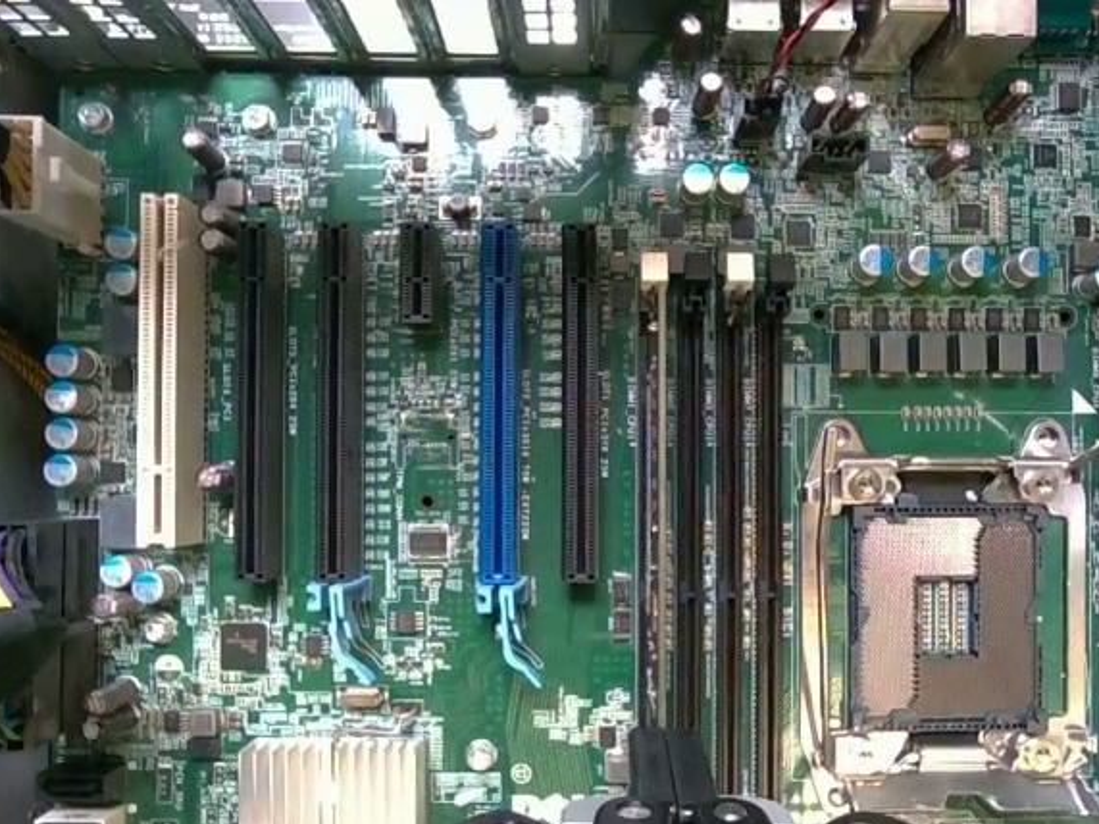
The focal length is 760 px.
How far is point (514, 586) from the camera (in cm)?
18.8
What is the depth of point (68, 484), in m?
0.19
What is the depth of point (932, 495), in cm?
19.9
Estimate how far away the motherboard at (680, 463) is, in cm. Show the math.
Physical size ≈ 25.9 cm
Endpoints: (49, 465), (1071, 462)
Size in pixels = sqrt((1071 - 49)^2 + (465 - 462)^2) = 1022 px
Depth = focal length * physical size / size in pixels = 760 * 25.9 / 1022 = 19.3 cm
